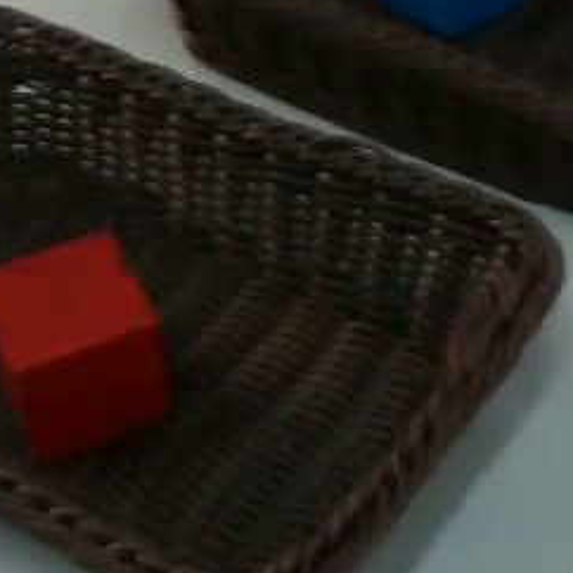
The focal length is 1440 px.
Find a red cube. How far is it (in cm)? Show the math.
Location: (74, 330)
Edge pixels: (47, 249), (111, 440)
Apparent size = sqrt((111 - 47)**2 + (440 - 249)**2) = 201 px
Actual size ~ 6.8 cm
Distance = focal length * actual size / apparent size = 1440 * 6.8 / 201 = 48.7 cm
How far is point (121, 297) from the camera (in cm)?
47.6
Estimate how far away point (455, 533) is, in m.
0.48
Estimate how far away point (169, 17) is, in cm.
69.0
